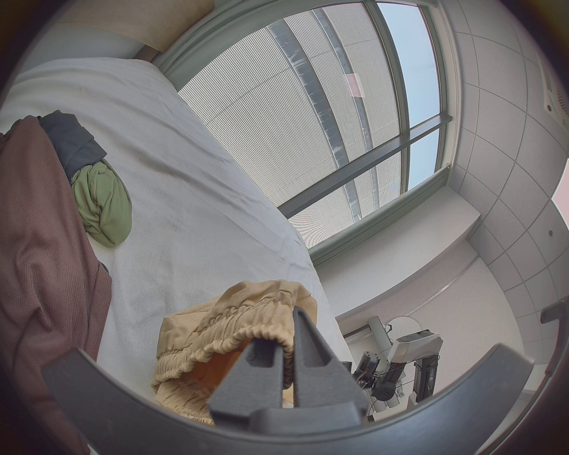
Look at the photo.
### The spot at (215, 121) — depth? A rough figure will do. Spell it out.
eighty-eight centimetres

### hey which is further back, the spot at (194, 235) or the spot at (208, 150)
the spot at (208, 150)

### Is the spot at (169, 135) more remote from the camera than the spot at (369, 136)?
no

### The spot at (187, 123): more than 30 centimetres from the lens or not?
yes

